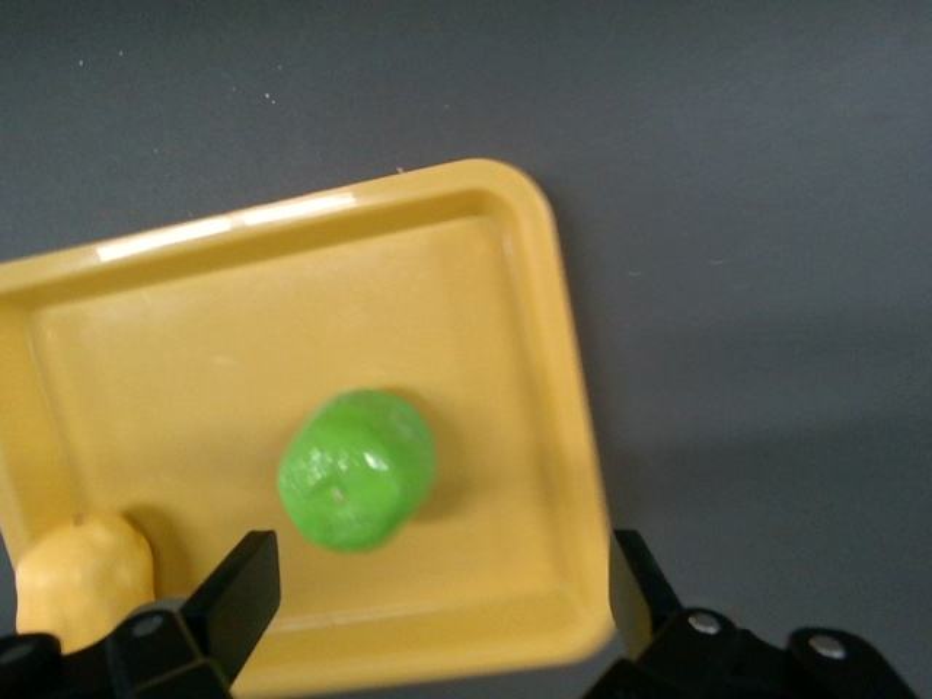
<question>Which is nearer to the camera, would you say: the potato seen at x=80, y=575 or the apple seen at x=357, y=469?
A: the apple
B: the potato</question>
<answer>A</answer>
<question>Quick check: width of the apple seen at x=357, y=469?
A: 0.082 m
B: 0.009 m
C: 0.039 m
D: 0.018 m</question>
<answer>A</answer>
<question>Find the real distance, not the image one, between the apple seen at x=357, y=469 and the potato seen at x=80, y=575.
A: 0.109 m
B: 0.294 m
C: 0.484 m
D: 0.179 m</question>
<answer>D</answer>
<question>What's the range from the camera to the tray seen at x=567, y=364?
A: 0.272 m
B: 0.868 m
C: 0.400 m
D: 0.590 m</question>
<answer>A</answer>
